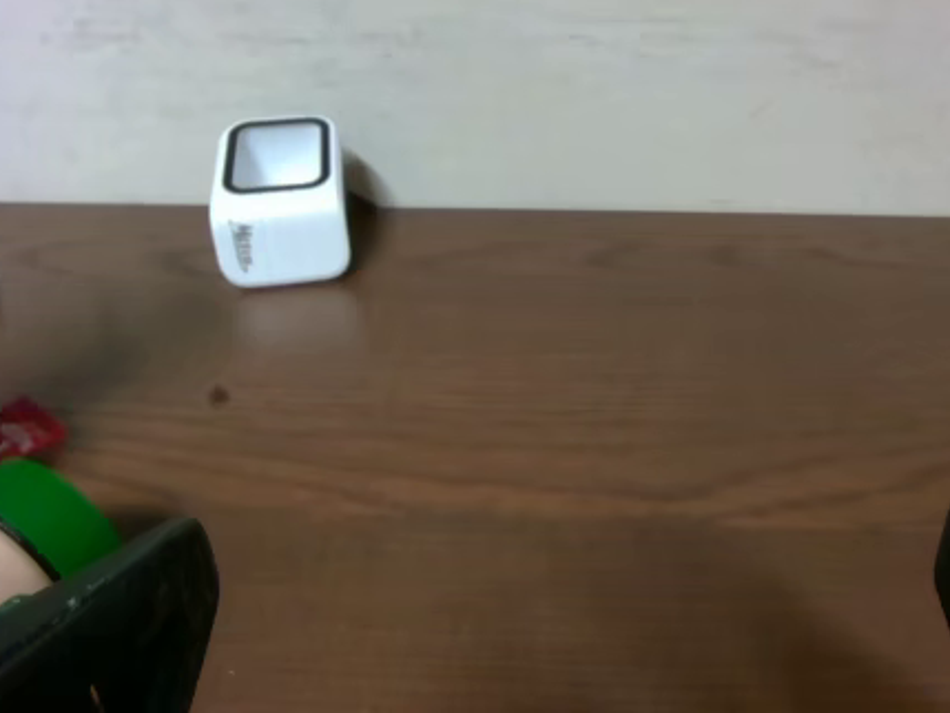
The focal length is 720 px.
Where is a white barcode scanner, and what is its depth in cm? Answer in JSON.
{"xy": [275, 200], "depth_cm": 46.9}
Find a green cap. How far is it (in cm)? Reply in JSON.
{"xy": [25, 494], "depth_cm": 24.3}
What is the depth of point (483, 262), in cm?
52.6
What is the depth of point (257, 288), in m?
0.493
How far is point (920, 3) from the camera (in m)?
0.498
